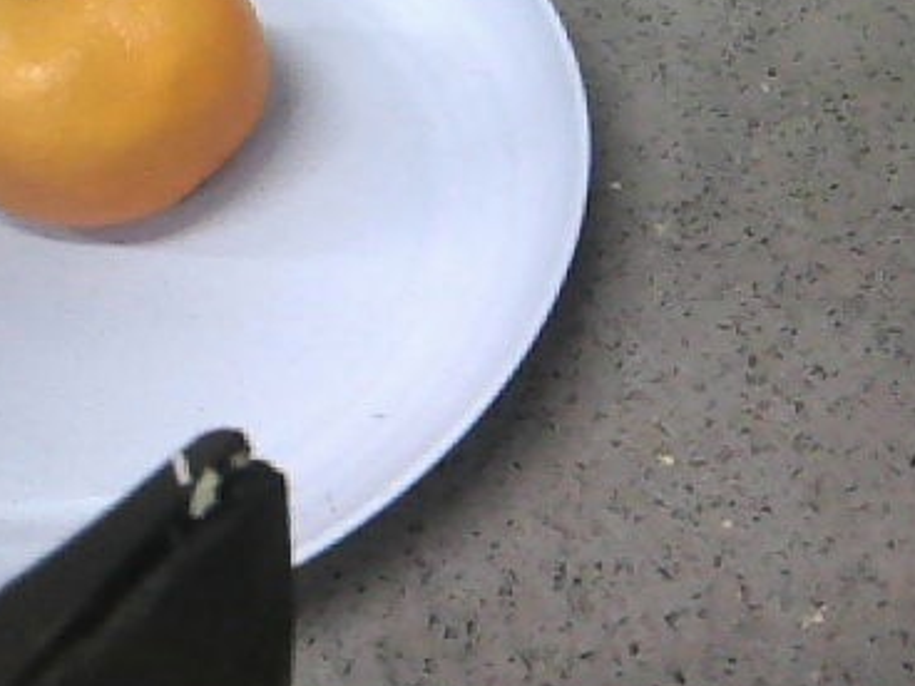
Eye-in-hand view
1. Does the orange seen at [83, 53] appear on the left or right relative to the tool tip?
Left
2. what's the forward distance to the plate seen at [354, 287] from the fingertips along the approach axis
156 mm
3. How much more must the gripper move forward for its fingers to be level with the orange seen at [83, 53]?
141 mm
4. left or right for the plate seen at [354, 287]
Left
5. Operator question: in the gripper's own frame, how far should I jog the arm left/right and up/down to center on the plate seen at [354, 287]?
Left: 64 mm, down: 53 mm
